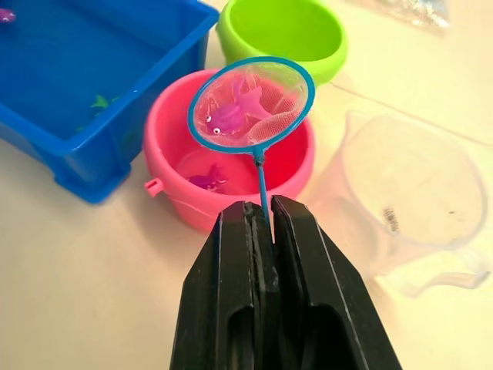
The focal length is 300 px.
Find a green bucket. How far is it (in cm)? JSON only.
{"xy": [281, 31], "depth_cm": 30.7}
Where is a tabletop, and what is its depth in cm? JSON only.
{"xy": [93, 284], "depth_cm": 21.3}
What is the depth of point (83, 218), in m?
0.233
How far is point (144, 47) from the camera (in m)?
0.314
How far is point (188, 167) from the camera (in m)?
0.251
